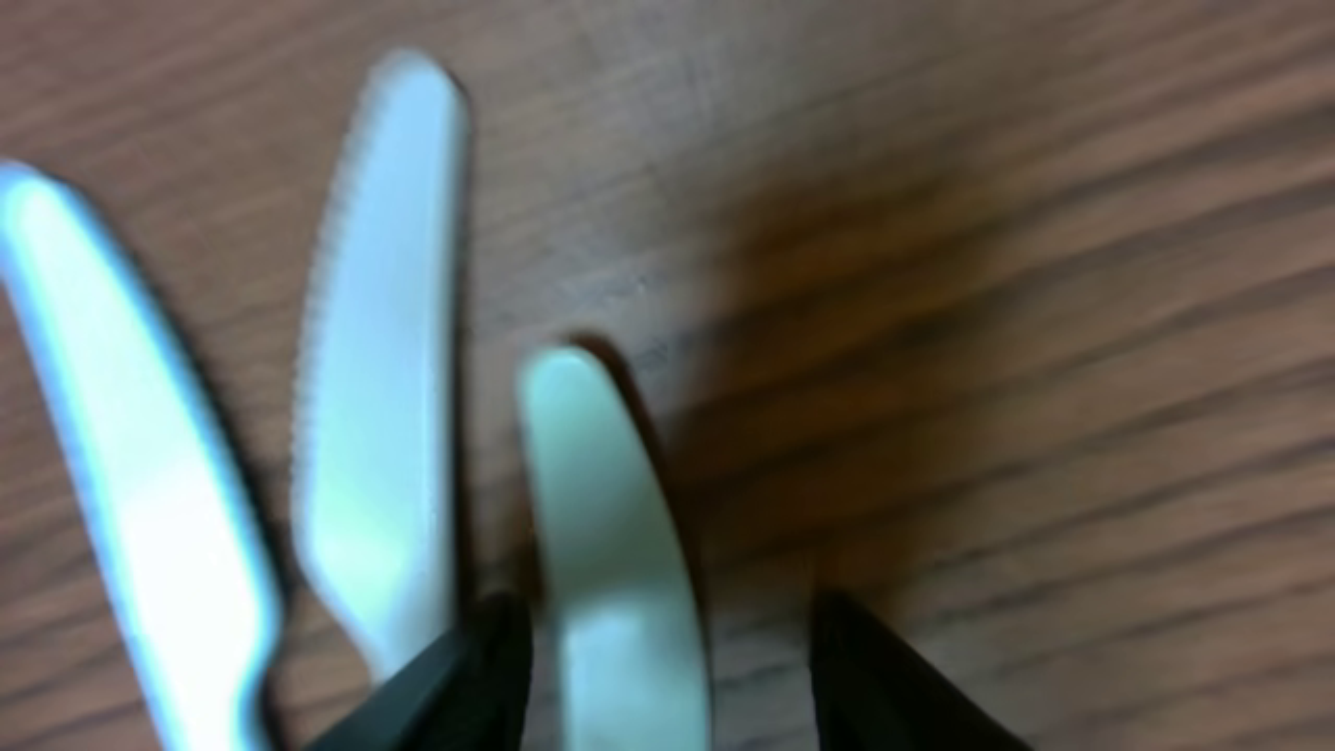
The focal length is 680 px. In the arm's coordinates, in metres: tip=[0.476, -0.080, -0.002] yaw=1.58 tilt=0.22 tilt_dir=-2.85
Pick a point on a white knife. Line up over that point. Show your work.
White knife: pixel (372, 528)
Spot straight below the gripper: (661, 610)
Error right in the image ≈ -0.043 m
Error up in the image ≈ 0.010 m
Image right, in the arm's axes = (cos(yaw), sin(yaw)) = (cos(1.58), sin(1.58)) = (-0.009, 1.000)
Image up, in the arm's axes = (-sin(yaw), cos(yaw)) = (-1.000, -0.009)
Move = error right × image right + error up × image up = -0.043 × (-0.009, 1.000) + 0.010 × (-1.000, -0.009) = (-0.010, -0.043) m
Goal = tip + move = (0.476, -0.080) + (-0.010, -0.043) = (0.466, -0.123) m
Distance to move = √((-0.010)² + (-0.043)²) = 0.044 m
Lined up to begin with (within 0.02 m)? 0.044 ≥ 0.02, so no
